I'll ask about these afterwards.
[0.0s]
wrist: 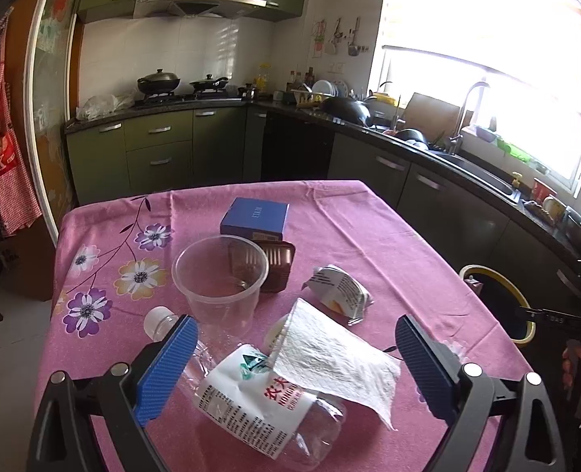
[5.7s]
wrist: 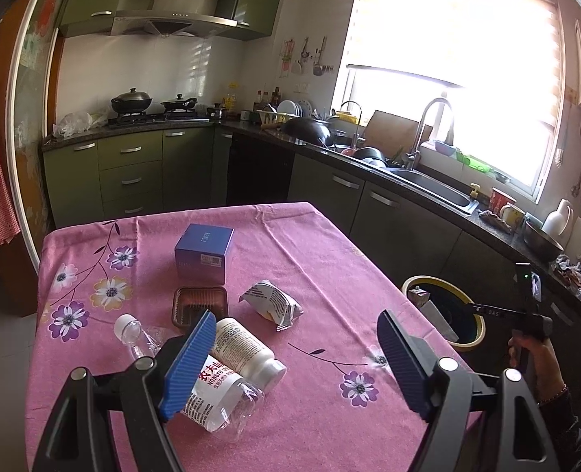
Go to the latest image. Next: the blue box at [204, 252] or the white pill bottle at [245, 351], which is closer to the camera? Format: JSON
{"result": "white pill bottle"}
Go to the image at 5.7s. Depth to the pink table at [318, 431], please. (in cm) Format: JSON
{"result_cm": 19.3}
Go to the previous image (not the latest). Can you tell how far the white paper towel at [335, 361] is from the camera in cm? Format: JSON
{"result_cm": 16.4}
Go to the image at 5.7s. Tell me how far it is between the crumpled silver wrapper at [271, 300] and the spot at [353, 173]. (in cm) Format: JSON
{"result_cm": 76.1}
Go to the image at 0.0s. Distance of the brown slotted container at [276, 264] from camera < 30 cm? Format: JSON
{"result": true}
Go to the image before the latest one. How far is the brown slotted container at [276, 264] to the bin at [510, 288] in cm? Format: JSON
{"result_cm": 57.8}
